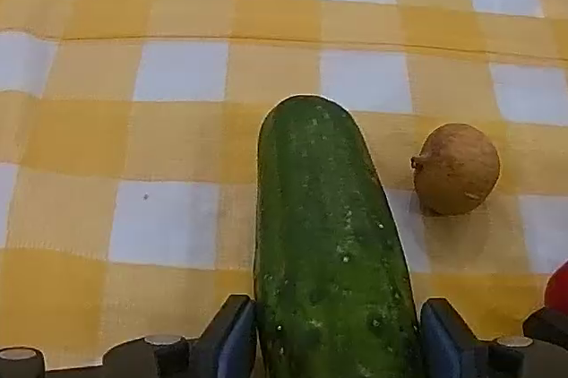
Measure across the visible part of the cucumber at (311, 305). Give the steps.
Physical span ~ 3.6 cm
Edges: (256, 313), (412, 291)
Span in the image = sqrt((412 - 256)**2 + (313 - 291)**2) = 158 px
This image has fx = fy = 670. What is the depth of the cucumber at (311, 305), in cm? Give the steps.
Depth = focal length * physical span / span in the image = 670 * 3.6 / 158 = 15.3 cm
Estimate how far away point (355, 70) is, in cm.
23.2
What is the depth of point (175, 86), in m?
0.218
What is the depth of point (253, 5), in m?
0.245
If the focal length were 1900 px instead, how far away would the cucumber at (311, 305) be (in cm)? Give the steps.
Depth = focal length * physical span / span in the image = 1900 * 3.6 / 158 = 43.3 cm
